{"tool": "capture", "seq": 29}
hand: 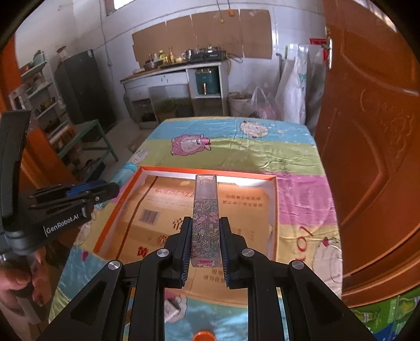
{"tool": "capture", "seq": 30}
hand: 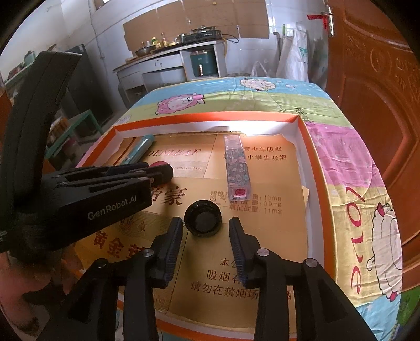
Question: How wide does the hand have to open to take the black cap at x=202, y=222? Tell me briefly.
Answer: I'd say 0.031 m.

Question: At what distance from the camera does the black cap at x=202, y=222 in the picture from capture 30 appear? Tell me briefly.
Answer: Approximately 0.128 m.

